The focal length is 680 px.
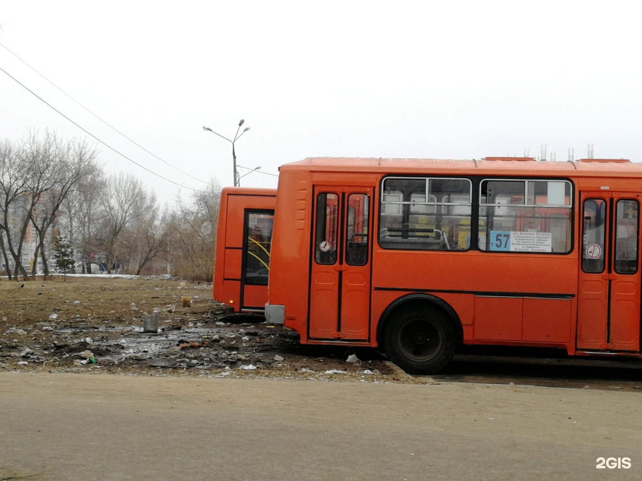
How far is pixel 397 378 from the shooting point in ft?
30.2

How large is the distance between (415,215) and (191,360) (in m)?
4.13

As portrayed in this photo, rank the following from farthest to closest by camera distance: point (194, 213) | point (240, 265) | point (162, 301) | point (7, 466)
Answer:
point (194, 213), point (162, 301), point (240, 265), point (7, 466)

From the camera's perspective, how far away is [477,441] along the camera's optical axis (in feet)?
18.0

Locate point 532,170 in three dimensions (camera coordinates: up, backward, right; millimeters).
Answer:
(1060, -10258, 3214)

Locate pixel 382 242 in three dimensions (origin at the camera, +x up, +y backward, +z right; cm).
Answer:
(-4, -1048, 95)

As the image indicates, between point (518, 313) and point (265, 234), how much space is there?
756cm

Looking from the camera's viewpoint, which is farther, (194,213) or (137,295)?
(194,213)

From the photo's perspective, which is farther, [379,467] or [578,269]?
[578,269]

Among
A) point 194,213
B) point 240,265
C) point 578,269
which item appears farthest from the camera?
point 194,213

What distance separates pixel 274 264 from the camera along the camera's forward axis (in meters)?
10.7

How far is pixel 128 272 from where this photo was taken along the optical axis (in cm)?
6538

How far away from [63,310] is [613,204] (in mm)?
13295

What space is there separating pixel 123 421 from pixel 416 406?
118 inches

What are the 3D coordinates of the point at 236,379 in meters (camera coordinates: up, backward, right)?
(-1.80, -8.71, -1.09)

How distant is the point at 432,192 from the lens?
10.4m

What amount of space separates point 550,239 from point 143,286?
85.3ft

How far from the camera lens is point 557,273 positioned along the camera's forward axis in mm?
10055

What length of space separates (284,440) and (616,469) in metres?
2.45

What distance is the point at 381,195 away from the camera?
10.5 m

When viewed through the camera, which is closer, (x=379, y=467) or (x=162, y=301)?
(x=379, y=467)

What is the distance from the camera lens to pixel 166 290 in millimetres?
29703

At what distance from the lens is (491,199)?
33.8 ft
